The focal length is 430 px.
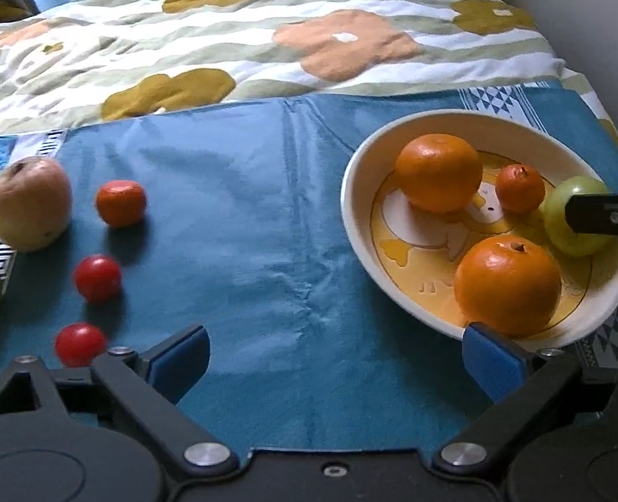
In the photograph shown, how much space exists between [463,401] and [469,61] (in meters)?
0.735

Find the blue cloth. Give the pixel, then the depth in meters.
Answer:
(239, 223), 0.297 meters

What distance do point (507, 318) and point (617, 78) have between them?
939 mm

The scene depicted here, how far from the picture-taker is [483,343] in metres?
0.122

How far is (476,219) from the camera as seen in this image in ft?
0.936

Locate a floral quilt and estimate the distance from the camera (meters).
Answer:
(239, 31), 0.830 meters

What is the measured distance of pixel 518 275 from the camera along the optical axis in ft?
0.668

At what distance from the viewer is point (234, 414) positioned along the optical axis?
0.220 m

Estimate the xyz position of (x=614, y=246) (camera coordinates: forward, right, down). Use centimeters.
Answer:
(23.7, 20.2, -0.1)

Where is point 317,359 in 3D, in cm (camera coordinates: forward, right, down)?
(23.6, 0.4, 6.0)

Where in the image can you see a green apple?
[557,225]

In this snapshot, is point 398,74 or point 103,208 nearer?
point 103,208

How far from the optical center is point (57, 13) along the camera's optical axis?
3.159ft

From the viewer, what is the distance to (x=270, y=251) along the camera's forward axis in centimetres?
28.2

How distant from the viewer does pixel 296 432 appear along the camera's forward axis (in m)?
0.213

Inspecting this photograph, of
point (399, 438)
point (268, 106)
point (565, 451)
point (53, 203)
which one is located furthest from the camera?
point (268, 106)

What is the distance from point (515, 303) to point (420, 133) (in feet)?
0.524

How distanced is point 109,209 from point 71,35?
921mm

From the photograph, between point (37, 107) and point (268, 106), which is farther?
point (37, 107)

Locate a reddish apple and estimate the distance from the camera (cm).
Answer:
(27, 202), 25.2 cm

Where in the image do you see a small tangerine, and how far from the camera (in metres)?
(519, 188), 0.270 metres

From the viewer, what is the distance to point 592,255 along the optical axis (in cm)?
25.3

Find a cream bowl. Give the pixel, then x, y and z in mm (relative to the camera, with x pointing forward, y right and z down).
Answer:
(360, 200), at (277, 33, -33)
